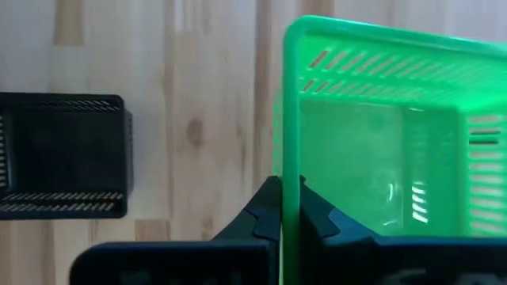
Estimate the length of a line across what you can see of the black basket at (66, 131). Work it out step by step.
Actual size: about 11.1 cm
Edges: (66, 94), (66, 218)
Size in the image = 218 - 94 = 124 px
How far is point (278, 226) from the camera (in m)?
0.065
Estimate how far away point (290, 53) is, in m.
0.089
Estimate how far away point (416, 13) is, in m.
0.290
